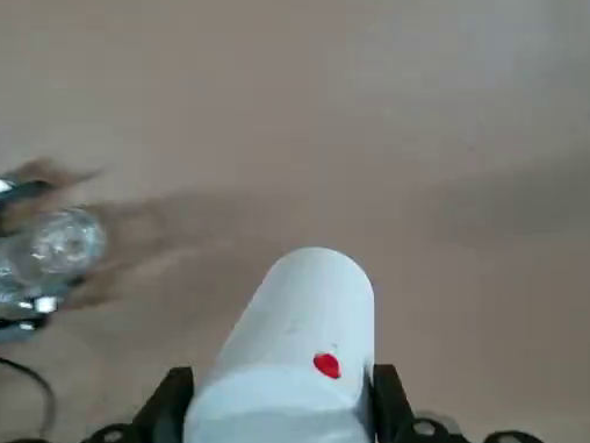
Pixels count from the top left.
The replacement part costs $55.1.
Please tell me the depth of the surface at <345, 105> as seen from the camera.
0.412 m
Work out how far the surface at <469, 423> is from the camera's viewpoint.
0.473 m
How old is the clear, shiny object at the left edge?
Can't tell from the photo
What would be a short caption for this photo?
White cylinder between black gripper fingers
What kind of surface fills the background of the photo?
A plain beige-brown surface
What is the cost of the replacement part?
The replacement part costs $55.1.
